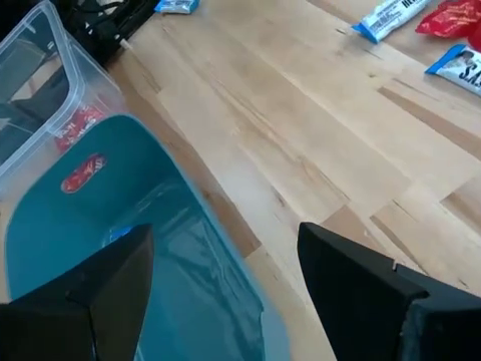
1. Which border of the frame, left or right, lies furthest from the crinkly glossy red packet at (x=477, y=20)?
left
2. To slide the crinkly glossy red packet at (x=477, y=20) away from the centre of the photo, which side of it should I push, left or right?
left
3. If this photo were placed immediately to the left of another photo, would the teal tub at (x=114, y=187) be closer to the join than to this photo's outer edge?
no
